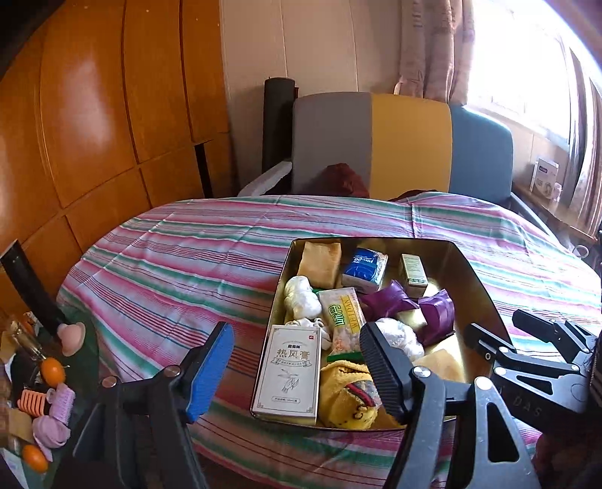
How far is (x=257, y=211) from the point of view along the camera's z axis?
1.858 feet

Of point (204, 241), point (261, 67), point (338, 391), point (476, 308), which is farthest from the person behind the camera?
point (261, 67)

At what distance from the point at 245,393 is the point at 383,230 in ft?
1.30

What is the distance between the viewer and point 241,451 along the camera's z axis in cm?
16.3

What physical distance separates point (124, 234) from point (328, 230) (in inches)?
23.35

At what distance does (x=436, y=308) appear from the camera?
226mm

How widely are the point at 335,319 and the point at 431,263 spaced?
8.39 inches

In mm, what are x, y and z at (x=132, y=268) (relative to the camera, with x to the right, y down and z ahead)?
(-359, 13, 418)

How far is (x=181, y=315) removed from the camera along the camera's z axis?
31.1cm

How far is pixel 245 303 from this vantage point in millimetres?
327

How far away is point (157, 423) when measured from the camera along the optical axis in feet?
0.15

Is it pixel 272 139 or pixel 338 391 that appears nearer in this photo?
pixel 338 391

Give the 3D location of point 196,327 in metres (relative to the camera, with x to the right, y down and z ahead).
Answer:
(-0.136, 0.089, 0.288)

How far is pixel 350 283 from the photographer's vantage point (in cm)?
30.8

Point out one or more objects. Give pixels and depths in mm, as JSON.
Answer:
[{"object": "white box", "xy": [287, 369], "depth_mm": 183}, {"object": "yellow cloth", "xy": [348, 394], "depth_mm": 162}]

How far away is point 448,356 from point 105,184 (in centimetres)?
99.6

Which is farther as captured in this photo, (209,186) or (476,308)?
(209,186)

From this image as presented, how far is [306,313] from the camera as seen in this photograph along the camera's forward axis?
26.4cm
